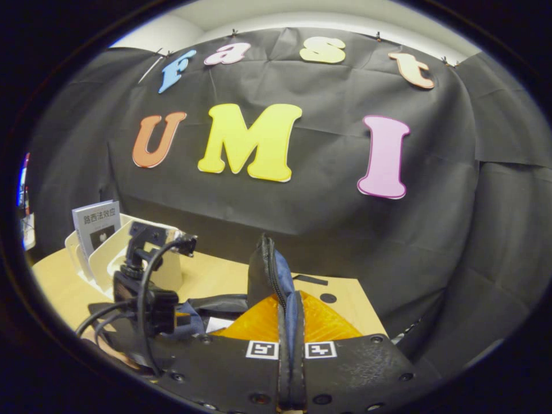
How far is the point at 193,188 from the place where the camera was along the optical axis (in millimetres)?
699

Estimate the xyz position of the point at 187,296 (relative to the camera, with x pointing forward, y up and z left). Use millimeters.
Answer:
(451, -290, 268)

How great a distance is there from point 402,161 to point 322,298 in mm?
574

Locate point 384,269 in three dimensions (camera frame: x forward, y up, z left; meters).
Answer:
(0.586, -0.258, -0.405)

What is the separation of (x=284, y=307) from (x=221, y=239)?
63.5 centimetres

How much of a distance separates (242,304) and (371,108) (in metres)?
0.81

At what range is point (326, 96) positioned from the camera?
1.841 feet

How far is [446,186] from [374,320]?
574 mm

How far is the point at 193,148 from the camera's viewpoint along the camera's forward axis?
69.0 cm

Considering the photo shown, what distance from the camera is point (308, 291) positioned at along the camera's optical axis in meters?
0.58

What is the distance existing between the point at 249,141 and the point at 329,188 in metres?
0.34

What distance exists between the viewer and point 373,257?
59.9 centimetres

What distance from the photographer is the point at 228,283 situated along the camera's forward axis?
566 millimetres

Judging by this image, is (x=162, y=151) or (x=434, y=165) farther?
(x=162, y=151)

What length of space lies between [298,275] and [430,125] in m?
0.83

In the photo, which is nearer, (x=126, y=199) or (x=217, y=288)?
(x=217, y=288)

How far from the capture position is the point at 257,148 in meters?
0.64

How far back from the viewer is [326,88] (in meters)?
0.56

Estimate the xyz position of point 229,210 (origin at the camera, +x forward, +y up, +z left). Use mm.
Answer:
(668, -12, 166)

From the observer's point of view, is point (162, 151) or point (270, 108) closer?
point (270, 108)

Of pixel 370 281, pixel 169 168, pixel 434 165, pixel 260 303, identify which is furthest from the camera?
pixel 169 168

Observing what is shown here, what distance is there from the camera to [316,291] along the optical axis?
0.58 m

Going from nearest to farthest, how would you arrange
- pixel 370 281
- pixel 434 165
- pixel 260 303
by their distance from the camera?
pixel 260 303 → pixel 434 165 → pixel 370 281
